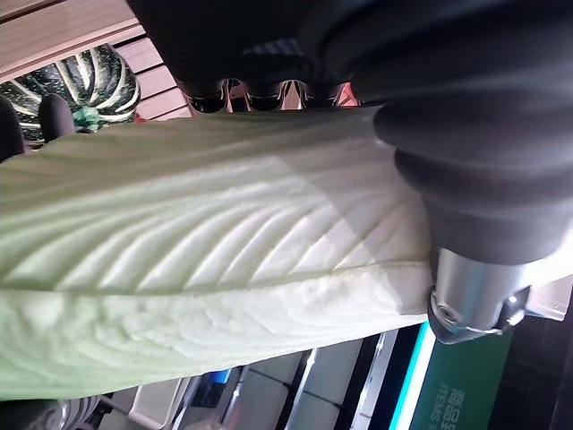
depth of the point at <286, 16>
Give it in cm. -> 6.3 cm
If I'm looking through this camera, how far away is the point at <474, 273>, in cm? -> 7.8 cm
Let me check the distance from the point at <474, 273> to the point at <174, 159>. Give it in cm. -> 9.1 cm
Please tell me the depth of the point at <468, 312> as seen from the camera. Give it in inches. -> 3.5 in
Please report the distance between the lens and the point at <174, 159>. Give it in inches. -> 3.2 in
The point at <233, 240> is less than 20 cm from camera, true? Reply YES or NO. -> YES
